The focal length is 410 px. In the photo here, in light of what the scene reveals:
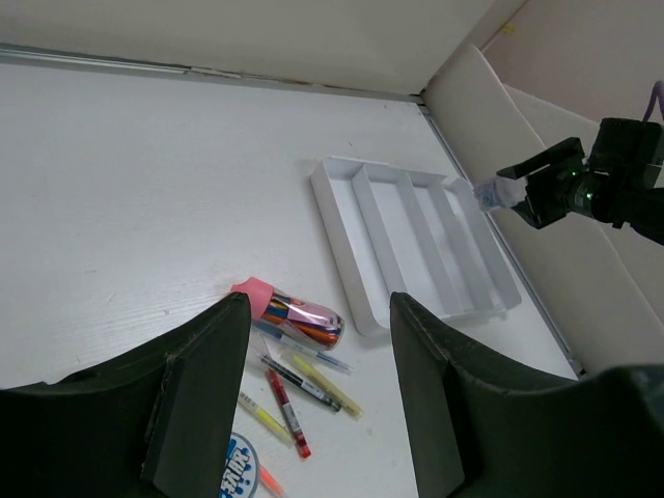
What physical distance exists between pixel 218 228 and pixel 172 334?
1.348 feet

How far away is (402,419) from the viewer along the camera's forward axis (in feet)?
1.64

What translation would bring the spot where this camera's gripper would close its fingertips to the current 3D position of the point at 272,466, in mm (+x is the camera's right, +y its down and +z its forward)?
(-56, 193, 250)

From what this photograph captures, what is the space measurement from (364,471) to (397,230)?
35.8 centimetres

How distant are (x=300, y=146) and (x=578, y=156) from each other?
1.318 feet

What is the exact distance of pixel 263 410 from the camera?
16.30 inches

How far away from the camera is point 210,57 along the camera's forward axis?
0.61 m

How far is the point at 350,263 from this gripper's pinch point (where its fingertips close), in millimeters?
392

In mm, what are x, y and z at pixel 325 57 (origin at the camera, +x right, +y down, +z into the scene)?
(-17, -347, 711)

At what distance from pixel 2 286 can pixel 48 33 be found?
0.33 m

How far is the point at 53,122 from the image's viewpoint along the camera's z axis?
1.480 feet

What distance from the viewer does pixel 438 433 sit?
0.08 m

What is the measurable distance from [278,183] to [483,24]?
2.116 ft

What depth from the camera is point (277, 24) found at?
60.8 cm

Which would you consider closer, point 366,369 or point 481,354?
point 481,354

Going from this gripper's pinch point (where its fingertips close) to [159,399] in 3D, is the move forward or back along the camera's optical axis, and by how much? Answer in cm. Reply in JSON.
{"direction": "back", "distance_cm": 7.7}

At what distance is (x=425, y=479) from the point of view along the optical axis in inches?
3.69

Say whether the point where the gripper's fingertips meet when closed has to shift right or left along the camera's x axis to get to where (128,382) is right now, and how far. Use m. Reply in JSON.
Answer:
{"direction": "left", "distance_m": 0.028}

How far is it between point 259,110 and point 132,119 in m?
0.20

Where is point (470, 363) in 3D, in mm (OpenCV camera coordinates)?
(27, 22, 80)

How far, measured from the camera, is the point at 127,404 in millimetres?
61

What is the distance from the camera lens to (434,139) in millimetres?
863

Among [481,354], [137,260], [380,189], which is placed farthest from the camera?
[380,189]

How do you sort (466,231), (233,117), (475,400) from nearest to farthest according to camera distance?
(475,400), (233,117), (466,231)

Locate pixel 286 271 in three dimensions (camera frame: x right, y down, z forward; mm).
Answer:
(-61, 21, 517)

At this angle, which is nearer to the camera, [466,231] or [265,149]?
[265,149]

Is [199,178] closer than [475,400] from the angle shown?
No
